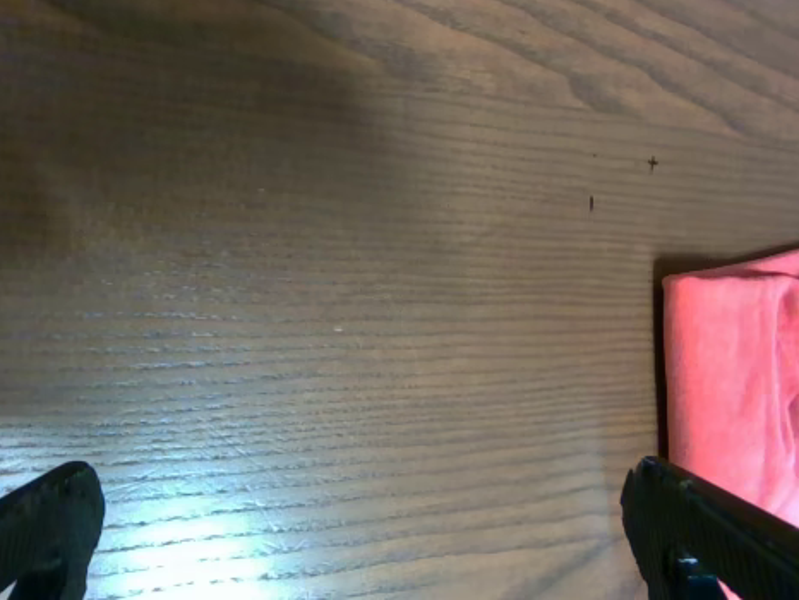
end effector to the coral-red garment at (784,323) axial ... 0.150 meters
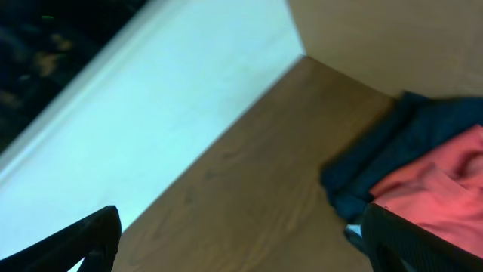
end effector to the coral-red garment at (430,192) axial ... 0.208 meters
